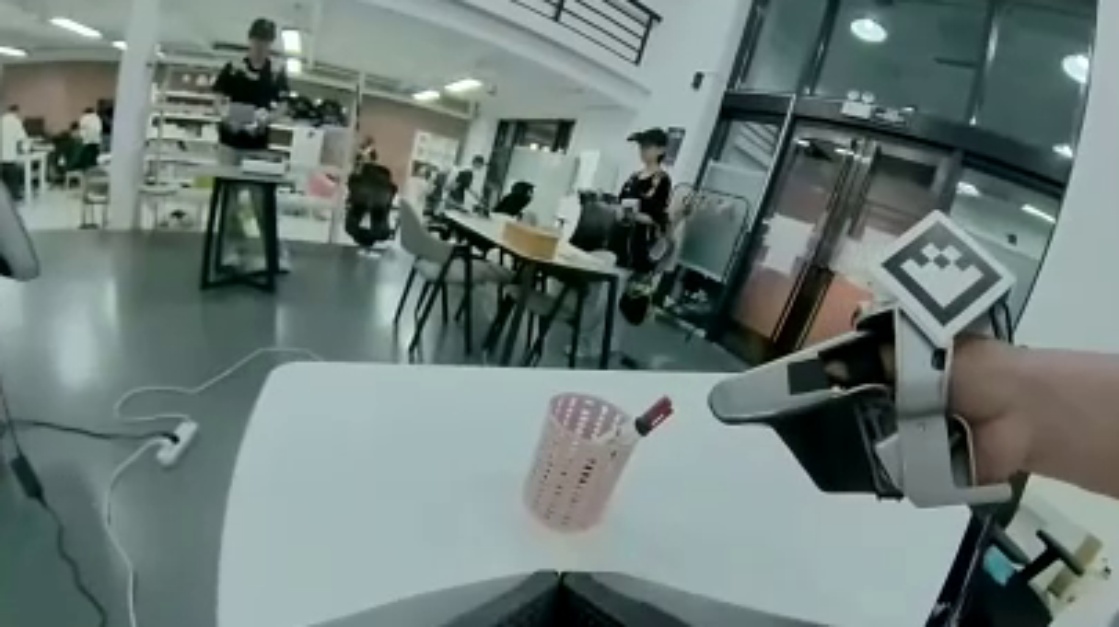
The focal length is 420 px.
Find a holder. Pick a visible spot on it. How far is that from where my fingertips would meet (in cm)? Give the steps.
Where the fingertips would meet: pixel (583, 560), depth ≈ 11.0 cm
Holder: pixel (573, 465), depth ≈ 33.9 cm
Ahead = object depth − fingertip depth = 33.9 − 11.0 = 22.9 cm
Right of the fingertips ≈ 0.7 cm
Down from the fingertips ≈ 2.7 cm
Distance = √(ahead² + right² + down²) = √(22.9² + 0.7² + 2.7²) = 23.1 cm
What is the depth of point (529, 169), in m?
5.699
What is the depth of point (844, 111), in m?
3.080
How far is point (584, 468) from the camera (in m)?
0.338
